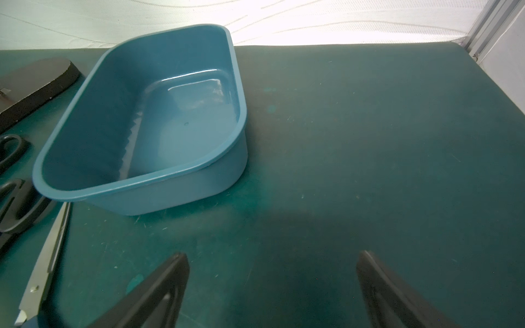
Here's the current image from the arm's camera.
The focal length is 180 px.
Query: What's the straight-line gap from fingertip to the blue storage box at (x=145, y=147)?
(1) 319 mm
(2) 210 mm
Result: 2
